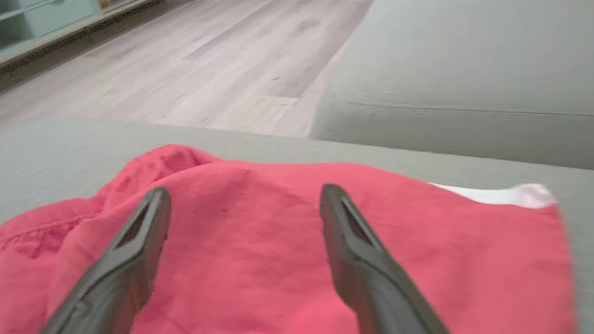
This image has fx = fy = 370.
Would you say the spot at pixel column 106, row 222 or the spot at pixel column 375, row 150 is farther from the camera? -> the spot at pixel column 375, row 150
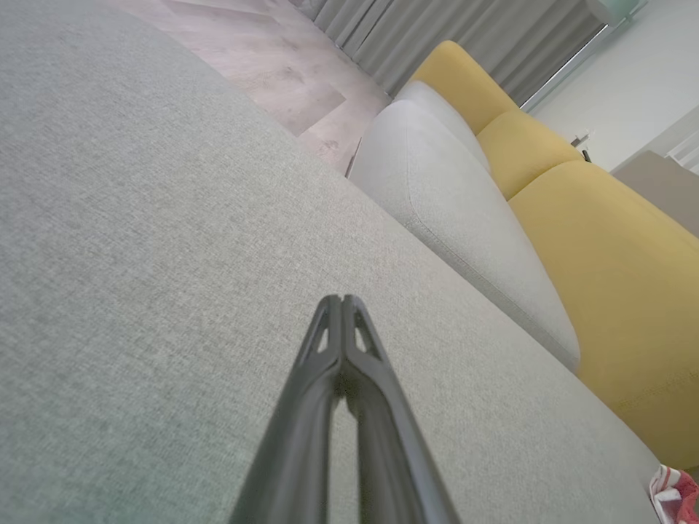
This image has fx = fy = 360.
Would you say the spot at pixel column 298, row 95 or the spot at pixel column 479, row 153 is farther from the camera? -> the spot at pixel column 479, row 153
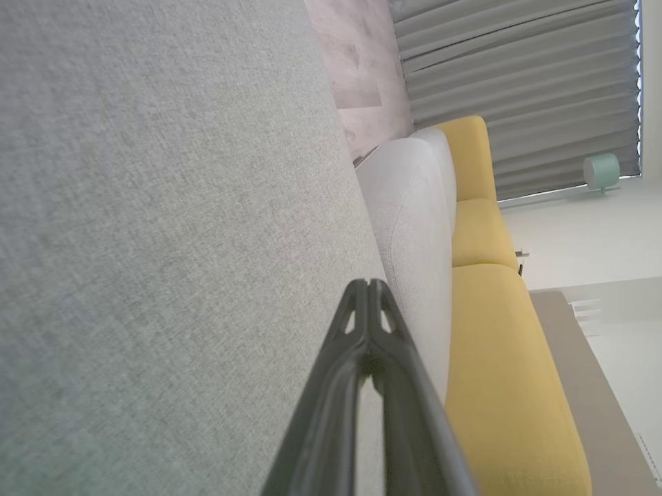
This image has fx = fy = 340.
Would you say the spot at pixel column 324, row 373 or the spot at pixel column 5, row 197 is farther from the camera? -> the spot at pixel column 5, row 197
